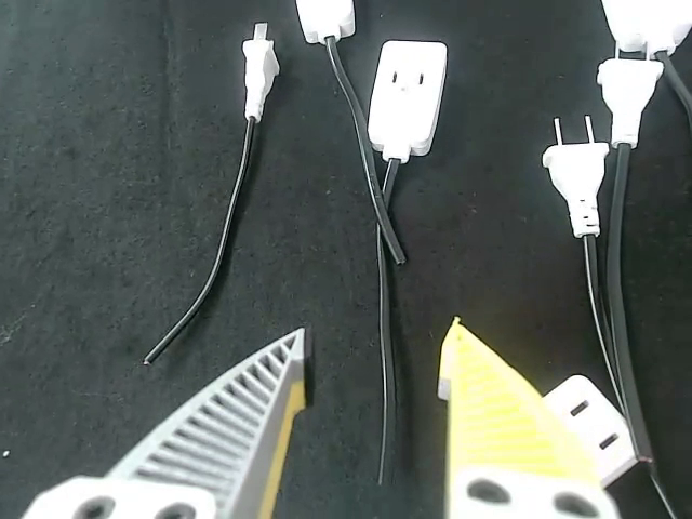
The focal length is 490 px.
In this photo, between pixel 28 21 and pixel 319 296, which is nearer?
pixel 319 296

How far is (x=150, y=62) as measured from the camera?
0.278m

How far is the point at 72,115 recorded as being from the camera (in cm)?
27.2

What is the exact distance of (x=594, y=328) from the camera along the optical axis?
188 mm

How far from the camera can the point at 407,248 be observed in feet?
0.696

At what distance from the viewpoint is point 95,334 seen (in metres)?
0.219

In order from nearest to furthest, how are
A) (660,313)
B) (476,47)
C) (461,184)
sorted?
1. (660,313)
2. (461,184)
3. (476,47)

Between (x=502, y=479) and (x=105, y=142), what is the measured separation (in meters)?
0.254

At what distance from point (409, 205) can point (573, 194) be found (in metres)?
0.067

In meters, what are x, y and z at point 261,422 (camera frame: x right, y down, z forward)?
(-0.014, 0.032, 0.094)

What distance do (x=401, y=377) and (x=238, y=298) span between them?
78 millimetres

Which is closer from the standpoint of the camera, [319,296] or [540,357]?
[540,357]

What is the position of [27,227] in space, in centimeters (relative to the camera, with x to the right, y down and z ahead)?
(-15.4, -1.3, 24.8)

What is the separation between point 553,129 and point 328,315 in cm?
13.1

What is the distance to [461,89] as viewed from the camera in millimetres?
239

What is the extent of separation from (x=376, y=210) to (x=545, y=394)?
98mm

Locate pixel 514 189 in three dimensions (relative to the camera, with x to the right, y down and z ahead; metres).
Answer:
(0.078, -0.028, 0.215)

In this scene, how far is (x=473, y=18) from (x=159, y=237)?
0.630 feet

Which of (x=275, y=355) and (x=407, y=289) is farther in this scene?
(x=407, y=289)

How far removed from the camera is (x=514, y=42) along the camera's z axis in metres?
0.244

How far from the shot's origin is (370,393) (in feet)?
0.629

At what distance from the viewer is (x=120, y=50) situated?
0.938 feet

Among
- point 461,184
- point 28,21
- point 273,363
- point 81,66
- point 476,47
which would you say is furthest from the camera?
point 28,21
